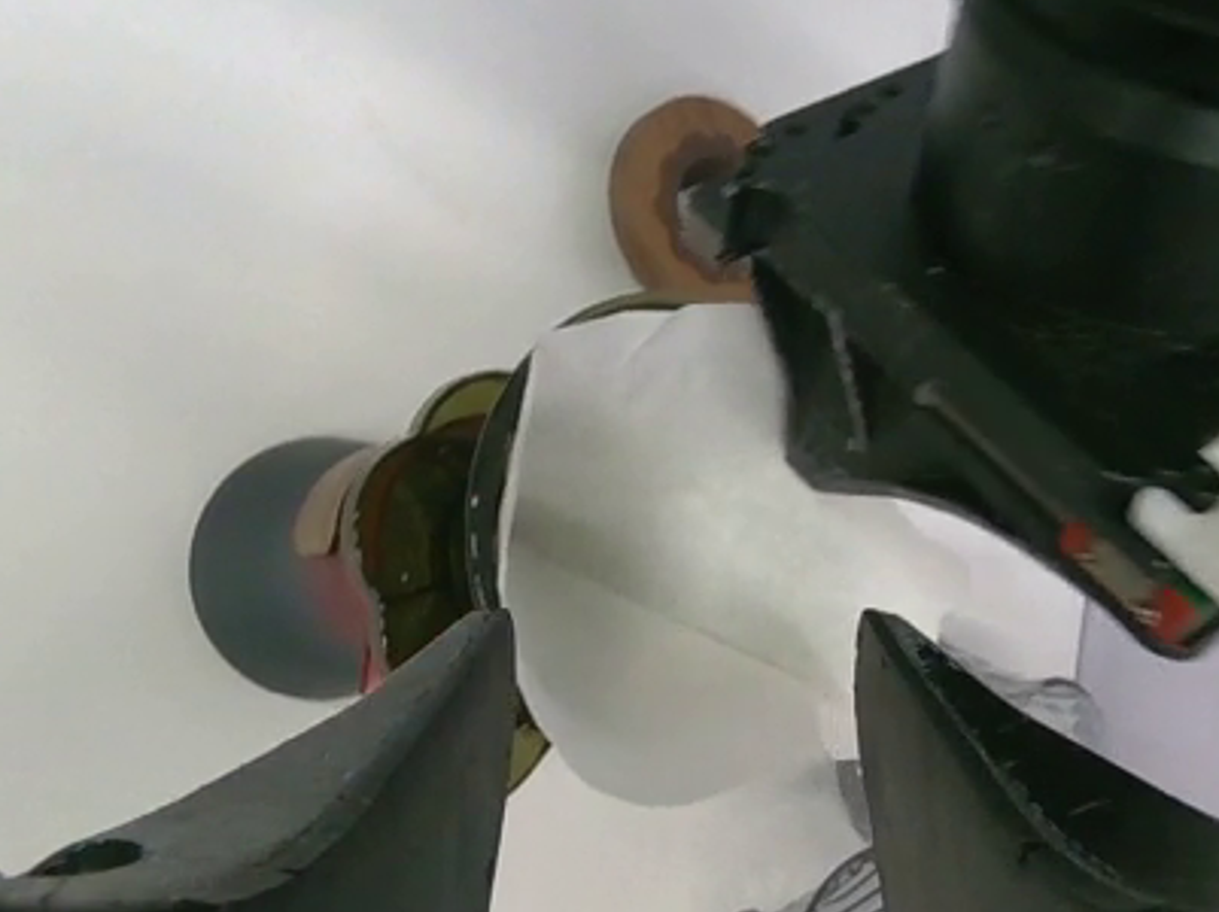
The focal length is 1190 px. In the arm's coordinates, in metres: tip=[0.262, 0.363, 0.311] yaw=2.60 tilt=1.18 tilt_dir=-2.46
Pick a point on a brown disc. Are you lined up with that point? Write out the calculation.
Brown disc: at (688, 141)
Where the gripper would land if it went straight down: (109, 677)
Gap right in the picture ≈ 0.202 m
Gap up in the picture ≈ 0.227 m
Picture right, in the arm's axes = (cos(yaw), sin(yaw)) = (cos(2.60), sin(2.60)) = (-0.857, 0.516)
Picture up, in the arm's axes = (-sin(yaw), cos(yaw)) = (-0.516, -0.857)
Move = gap right × picture right + gap up × picture up = 0.202 × (-0.857, 0.516) + 0.227 × (-0.516, -0.857) = (-0.290, -0.090) m
Target = tip + move = (0.262, 0.363) + (-0.290, -0.090) = (-0.028, 0.273) m
Distance to move = √((-0.290)² + (-0.090)²) = 0.304 m
Lined up (within 0.02 m)? 0.304 ≥ 0.02, so no
